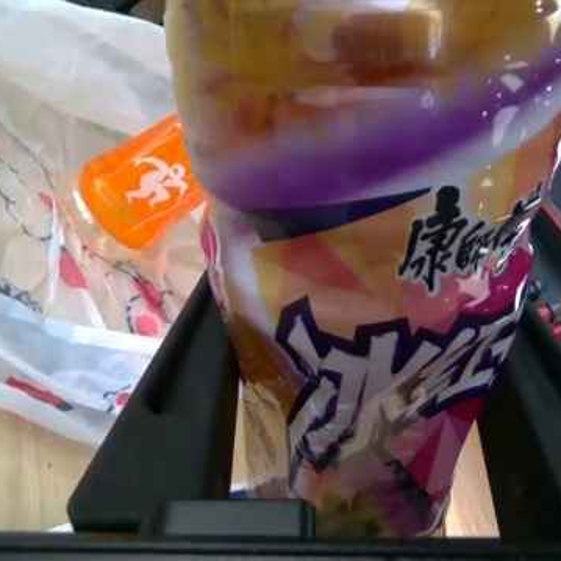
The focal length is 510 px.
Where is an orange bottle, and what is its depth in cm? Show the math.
Location: (136, 192)
Edges: (112, 150), (160, 236)
Apparent size = √((160 − 112)² + (236 − 150)²) = 98 px
Physical size ≈ 6.1 cm
Depth = focal length × physical size ÷ apparent size = 510 × 6.1 ÷ 98 = 31.7 cm
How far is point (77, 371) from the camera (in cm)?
22.5
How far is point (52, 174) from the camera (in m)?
0.327
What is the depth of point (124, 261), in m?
0.345
